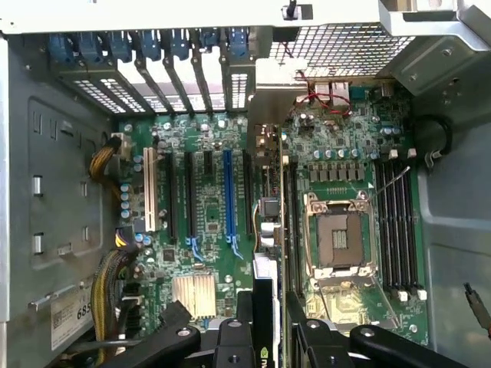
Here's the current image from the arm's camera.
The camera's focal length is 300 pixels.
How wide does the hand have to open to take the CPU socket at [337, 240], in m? 0.076 m
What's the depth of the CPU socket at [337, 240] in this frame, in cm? 32.3 cm
